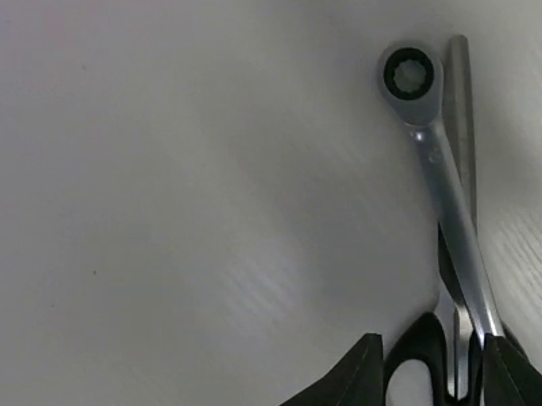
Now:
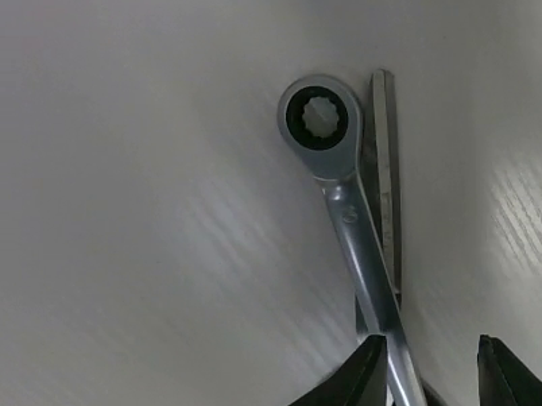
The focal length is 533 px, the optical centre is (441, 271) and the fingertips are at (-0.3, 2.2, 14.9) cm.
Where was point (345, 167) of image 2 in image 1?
[431, 114]
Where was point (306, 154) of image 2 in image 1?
[399, 104]
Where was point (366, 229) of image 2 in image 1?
[448, 169]
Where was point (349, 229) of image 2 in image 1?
[434, 168]
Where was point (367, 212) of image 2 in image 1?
[449, 154]
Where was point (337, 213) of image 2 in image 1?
[423, 155]
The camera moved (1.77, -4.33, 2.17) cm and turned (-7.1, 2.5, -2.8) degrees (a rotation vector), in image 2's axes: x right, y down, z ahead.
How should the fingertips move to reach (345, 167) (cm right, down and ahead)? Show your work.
Match in image 1: (431, 114)
Lens distortion: small
Corrected for the turn = (431, 114) rotated by (7.1, -2.5, 2.8) degrees = (416, 38)
Shift in y = 38 - 167 = -129 px
Pixels from centre = 38 - 271 = -233 px
Depth = (focal length * move down - pixels from centre * move ahead) / shift = (533 * (-4.33) - (-233) * 2.17) / (-129) = (-2307.89 - (-505.61)) / (-129) = -1802.28 / (-129) = 14.0 cm
Right of the camera = (x - centre x) * depth / focal length = (345 - 441) * 14.0 / 533 = -2.5 cm
Down from the camera = (y - centre y) * depth / focal length = (167 - 271) * 14.0 / 533 = -2.7 cm
Offset = (right, down, depth) - fingertips = (-2.5, -2.7, 14.0) - (-0.3, 2.2, 14.9) = (-2.2, -4.9, -0.9) cm
Between the fingers? no
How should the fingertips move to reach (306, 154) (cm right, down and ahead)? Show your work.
Match in image 1: (399, 104)
Lens distortion: small
Corrected for the turn = (399, 104) rotated by (7.1, -2.5, 2.8) degrees = (383, 25)
Shift in y = 25 - 154 = -129 px
Pixels from centre = 25 - 271 = -246 px
Depth = (focal length * move down - pixels from centre * move ahead) / shift = (533 * (-4.33) - (-246) * 2.17) / (-129) = (-2307.89 - (-533.82)) / (-129) = -1774.07 / (-129) = 13.8 cm
Right of the camera = (x - centre x) * depth / focal length = (306 - 441) * 13.8 / 533 = -3.5 cm
Down from the camera = (y - centre y) * depth / focal length = (154 - 271) * 13.8 / 533 = -3.0 cm
Offset = (right, down, depth) - fingertips = (-3.5, -3.0, 13.8) - (-0.3, 2.2, 14.9) = (-3.2, -5.2, -1.1) cm
Between the fingers? no
